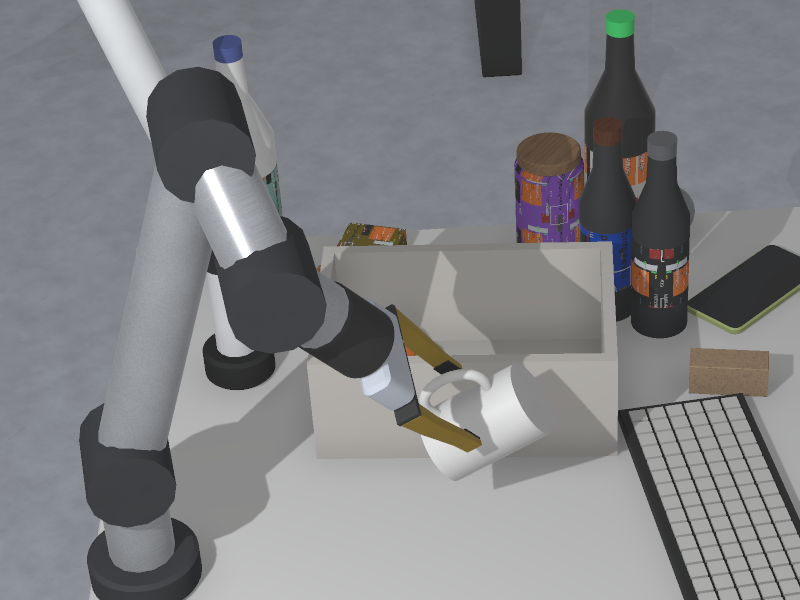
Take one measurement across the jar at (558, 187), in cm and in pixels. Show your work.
Real span ≈ 7.4 cm
Edges: (515, 187), (583, 187)
Span in the image = 583 − 515 = 68 px
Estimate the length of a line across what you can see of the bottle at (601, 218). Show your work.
Real span ≈ 5.4 cm
Edges: (579, 217), (631, 220)
Span in the image = √((631 − 579)² + (220 − 217)²) = 52 px
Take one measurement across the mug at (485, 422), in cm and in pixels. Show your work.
Real span ≈ 9.3 cm
Edges: (459, 370), (503, 456)
Span in the image = √((503 − 459)² + (456 − 370)²) = 97 px
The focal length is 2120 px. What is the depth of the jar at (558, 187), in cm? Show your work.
Depth = focal length × real span / span in the image = 2120 × 7.4 / 68 = 230.7 cm
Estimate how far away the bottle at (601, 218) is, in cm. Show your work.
Depth = focal length × real span / span in the image = 2120 × 5.4 / 52 = 220.2 cm
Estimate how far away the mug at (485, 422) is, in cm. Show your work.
Depth = focal length × real span / span in the image = 2120 × 9.3 / 97 = 203.3 cm
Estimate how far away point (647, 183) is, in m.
2.161
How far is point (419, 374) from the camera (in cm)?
205.0
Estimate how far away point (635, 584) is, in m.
1.951
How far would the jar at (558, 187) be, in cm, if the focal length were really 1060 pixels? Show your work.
Depth = focal length × real span / span in the image = 1060 × 7.4 / 68 = 115.4 cm
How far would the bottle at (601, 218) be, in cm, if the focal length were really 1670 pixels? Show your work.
Depth = focal length × real span / span in the image = 1670 × 5.4 / 52 = 173.4 cm
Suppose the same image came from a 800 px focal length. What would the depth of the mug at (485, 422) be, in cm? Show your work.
Depth = focal length × real span / span in the image = 800 × 9.3 / 97 = 76.7 cm
